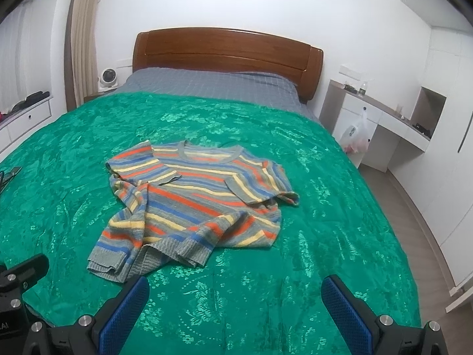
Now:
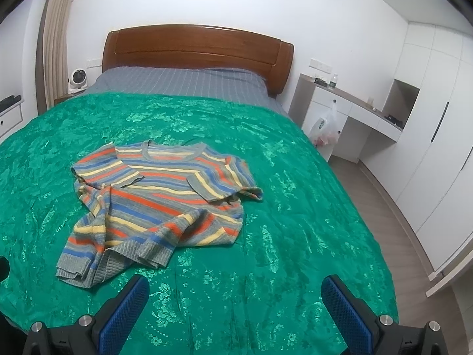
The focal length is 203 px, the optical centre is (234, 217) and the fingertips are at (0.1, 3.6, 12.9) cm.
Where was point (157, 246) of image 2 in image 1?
[197, 245]
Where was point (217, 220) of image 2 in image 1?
[257, 223]
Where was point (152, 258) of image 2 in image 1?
[191, 256]
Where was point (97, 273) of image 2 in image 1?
[133, 268]
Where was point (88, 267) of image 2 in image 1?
[124, 262]
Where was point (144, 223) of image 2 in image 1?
[183, 221]
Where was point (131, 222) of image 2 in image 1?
[169, 220]
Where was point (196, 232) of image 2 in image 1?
[236, 233]
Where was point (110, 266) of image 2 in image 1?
[147, 262]
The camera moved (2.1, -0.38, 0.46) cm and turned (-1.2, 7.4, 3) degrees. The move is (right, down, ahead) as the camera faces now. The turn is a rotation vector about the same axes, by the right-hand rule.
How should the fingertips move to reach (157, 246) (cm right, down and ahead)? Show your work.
Same point in image 1: (197, 245)
Lens distortion: too large to triangulate
Depth by eye ~ 26.4 cm
Right of the camera ~ -10.5 cm
Down from the camera ~ 4.1 cm
Offset = (right, down, depth) - fingertips = (-10.5, 4.1, 26.4) - (0.1, 3.6, 12.9) = (-10.6, 0.5, 13.5) cm
Between the fingers? no
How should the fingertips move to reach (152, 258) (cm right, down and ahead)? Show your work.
Same point in image 1: (191, 256)
Lens distortion: too large to triangulate
Depth by eye ~ 26.2 cm
Right of the camera ~ -11.3 cm
Down from the camera ~ 5.7 cm
Offset = (right, down, depth) - fingertips = (-11.3, 5.7, 26.2) - (0.1, 3.6, 12.9) = (-11.4, 2.1, 13.3) cm
Between the fingers? no
